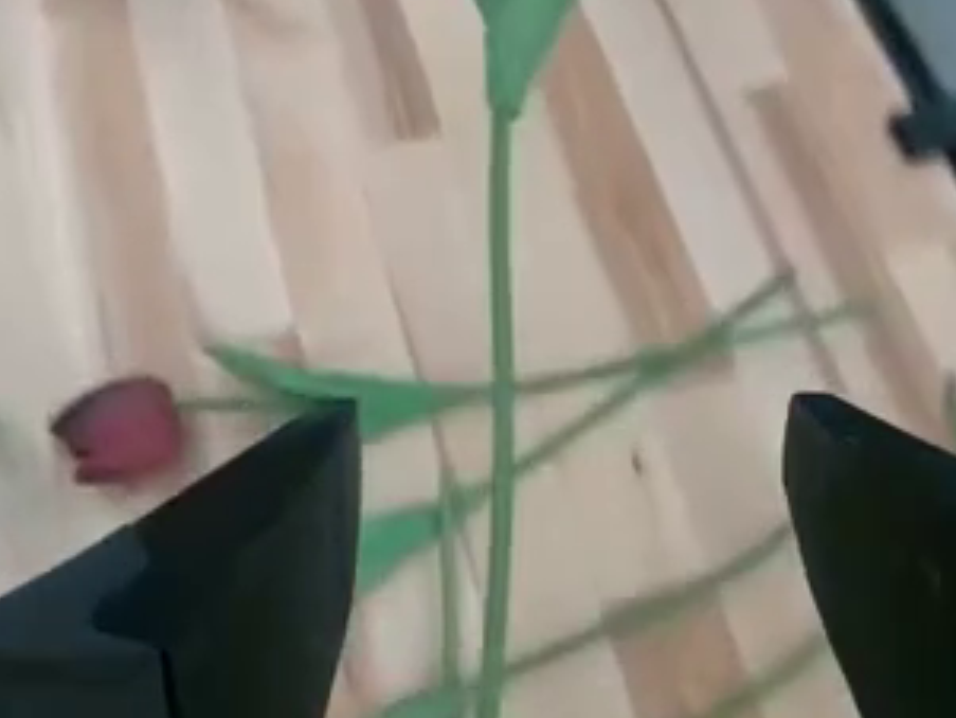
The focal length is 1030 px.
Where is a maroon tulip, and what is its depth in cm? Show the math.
Location: (119, 430)
Opposite edges: (69, 451), (180, 414)
Size in the image = √((180 - 69)² + (451 - 414)²) = 117 px
True size ≈ 4.3 cm
Depth = focal length · true size / size in the image = 1030 · 4.3 / 117 = 37.9 cm
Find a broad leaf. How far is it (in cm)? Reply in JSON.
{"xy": [528, 17], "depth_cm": 27.9}
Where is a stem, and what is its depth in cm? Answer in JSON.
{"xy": [500, 417], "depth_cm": 42.9}
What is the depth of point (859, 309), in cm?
46.2
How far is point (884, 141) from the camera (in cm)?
50.4
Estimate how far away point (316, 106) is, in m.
0.496
